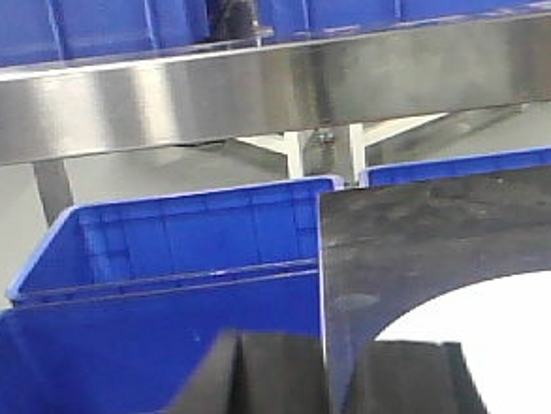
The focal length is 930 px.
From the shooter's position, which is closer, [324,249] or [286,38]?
[324,249]

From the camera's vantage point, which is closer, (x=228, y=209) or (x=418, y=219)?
(x=418, y=219)

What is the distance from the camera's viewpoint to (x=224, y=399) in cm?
9.8

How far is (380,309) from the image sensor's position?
18.38 inches

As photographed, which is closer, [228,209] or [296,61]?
[296,61]

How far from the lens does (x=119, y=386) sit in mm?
1166

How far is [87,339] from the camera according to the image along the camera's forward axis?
45.08 inches

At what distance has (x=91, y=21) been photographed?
0.658m

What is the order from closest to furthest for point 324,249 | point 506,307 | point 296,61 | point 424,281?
point 506,307 < point 424,281 < point 324,249 < point 296,61

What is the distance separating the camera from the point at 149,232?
1.411m

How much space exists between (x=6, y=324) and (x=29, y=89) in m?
0.568

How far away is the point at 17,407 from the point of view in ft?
3.649

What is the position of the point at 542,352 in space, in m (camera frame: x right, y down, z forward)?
(0.117, 0.064, 0.401)

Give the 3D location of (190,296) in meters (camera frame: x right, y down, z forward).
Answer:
(-0.103, 0.109, 1.125)

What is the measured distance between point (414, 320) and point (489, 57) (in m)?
0.251

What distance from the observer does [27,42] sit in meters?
0.662

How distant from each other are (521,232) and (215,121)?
21.8 centimetres

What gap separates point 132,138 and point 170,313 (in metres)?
0.536

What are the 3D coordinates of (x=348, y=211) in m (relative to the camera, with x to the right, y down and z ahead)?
(0.047, 0.003, 0.591)

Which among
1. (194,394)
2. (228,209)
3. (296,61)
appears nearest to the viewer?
(194,394)

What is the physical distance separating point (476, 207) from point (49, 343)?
2.371 ft

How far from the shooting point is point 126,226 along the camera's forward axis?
1.408 metres

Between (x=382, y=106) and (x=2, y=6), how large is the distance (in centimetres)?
27.4
